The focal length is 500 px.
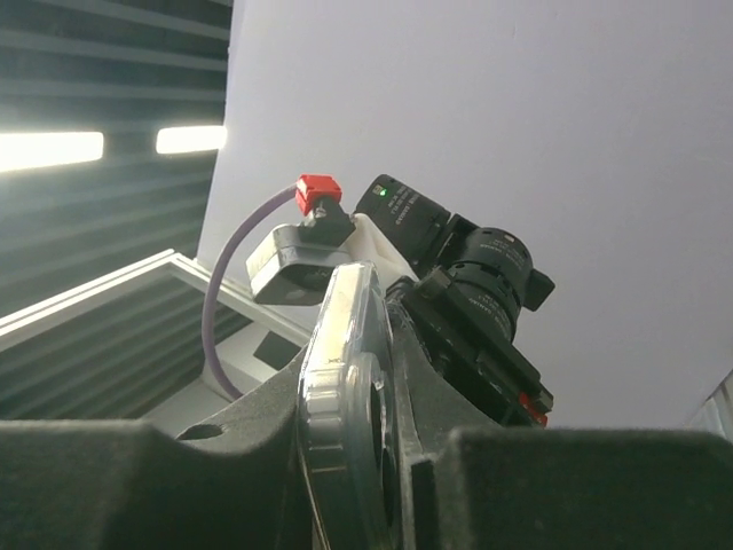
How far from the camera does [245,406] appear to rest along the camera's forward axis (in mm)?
86

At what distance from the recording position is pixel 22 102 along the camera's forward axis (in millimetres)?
2122

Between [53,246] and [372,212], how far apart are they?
109.78 inches

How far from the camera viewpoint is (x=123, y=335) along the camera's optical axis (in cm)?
329.7

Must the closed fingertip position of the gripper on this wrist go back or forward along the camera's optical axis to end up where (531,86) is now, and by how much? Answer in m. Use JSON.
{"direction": "forward", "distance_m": 0.477}

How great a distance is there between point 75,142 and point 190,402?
225.9 centimetres

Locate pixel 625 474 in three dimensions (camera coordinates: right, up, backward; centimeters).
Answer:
(1.6, -1.3, -3.0)

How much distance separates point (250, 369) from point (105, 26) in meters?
2.390

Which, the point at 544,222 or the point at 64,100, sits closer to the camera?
the point at 544,222

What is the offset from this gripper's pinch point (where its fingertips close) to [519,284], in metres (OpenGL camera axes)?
(0.090, 0.012, -0.142)

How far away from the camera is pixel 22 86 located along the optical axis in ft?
6.866

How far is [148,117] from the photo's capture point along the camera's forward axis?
2675 millimetres

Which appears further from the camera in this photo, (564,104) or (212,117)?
(212,117)

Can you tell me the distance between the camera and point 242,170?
870mm

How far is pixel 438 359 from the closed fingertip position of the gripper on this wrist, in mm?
83

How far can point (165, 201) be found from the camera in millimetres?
3067

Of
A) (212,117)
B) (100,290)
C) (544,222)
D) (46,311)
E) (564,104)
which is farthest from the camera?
(212,117)

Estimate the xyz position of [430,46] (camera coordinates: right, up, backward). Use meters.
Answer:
(0.086, 0.308, -0.663)

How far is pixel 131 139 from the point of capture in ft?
8.678

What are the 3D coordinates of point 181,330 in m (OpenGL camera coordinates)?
(-1.384, -0.416, -3.779)

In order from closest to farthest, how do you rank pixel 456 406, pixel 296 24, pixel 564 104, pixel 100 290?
1. pixel 456 406
2. pixel 564 104
3. pixel 296 24
4. pixel 100 290

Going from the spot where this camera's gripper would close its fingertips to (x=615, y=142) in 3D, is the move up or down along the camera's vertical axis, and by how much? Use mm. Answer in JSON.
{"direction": "up", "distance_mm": 184}

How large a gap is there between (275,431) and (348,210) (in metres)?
0.747

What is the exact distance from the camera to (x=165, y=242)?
322.9 cm

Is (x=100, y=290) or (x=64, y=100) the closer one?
(x=100, y=290)

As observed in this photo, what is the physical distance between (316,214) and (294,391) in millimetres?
150

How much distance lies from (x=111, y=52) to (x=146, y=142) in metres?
0.510
